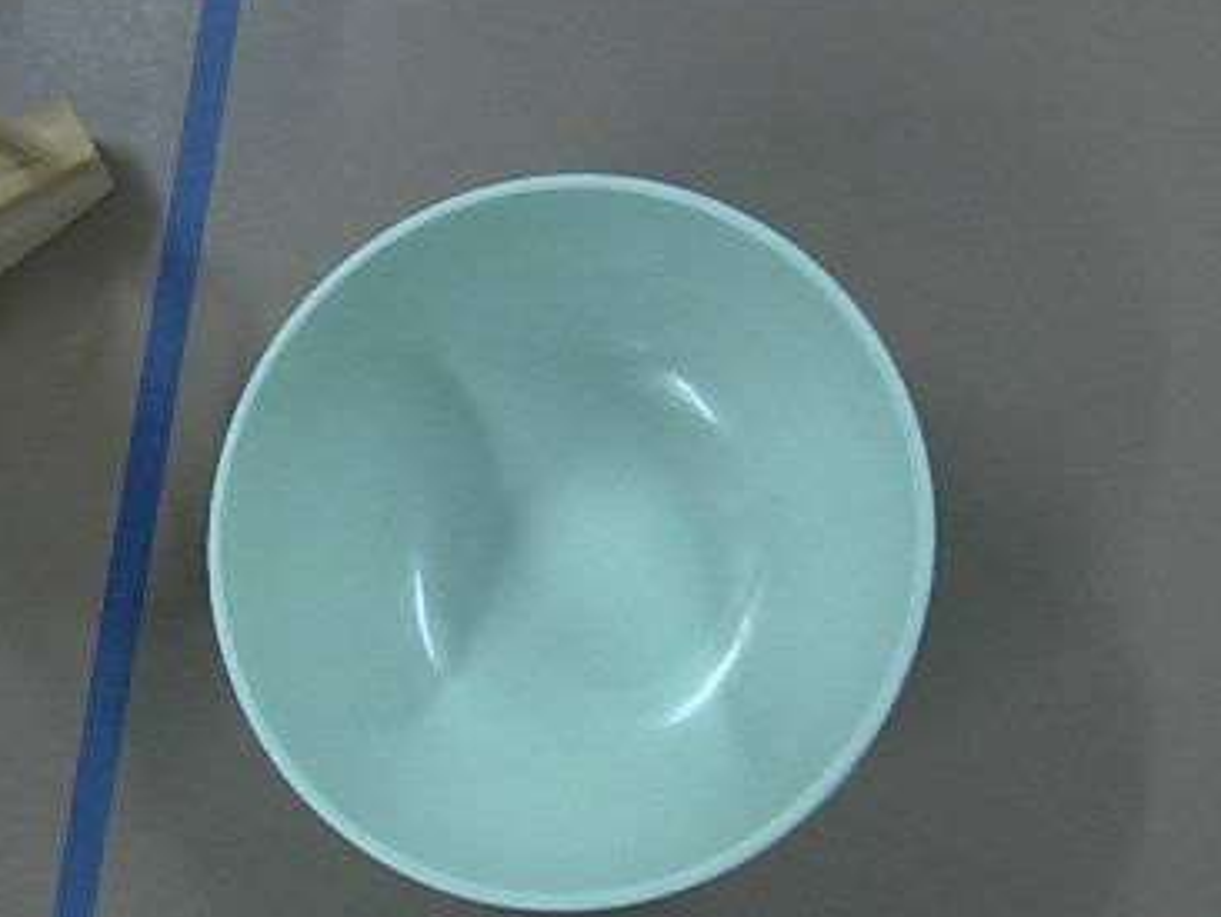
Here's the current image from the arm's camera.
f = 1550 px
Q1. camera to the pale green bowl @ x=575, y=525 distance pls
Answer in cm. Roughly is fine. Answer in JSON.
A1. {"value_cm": 33}

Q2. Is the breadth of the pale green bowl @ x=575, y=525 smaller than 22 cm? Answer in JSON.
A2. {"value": true}

